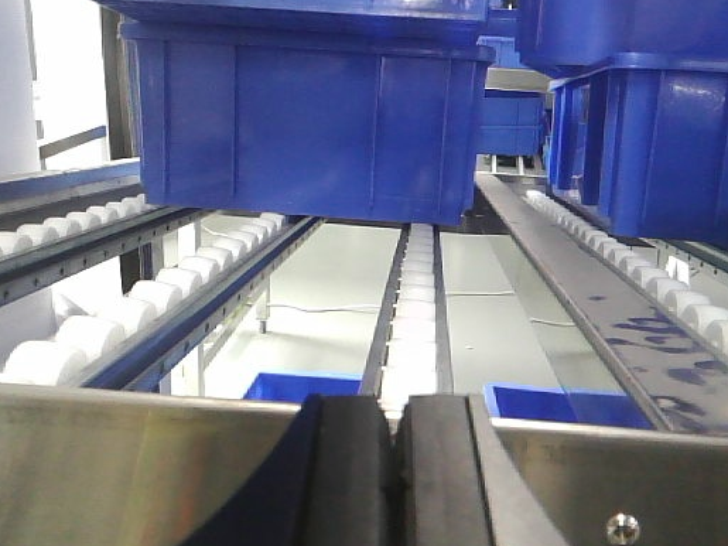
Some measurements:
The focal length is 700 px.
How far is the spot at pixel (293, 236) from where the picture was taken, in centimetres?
68.3 cm
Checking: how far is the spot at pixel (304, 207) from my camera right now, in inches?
27.5 in
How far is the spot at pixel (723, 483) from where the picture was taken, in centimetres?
20.0 cm
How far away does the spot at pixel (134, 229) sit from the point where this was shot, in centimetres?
71.3 cm
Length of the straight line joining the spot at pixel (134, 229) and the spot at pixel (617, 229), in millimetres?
476 mm
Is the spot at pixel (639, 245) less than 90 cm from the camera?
yes
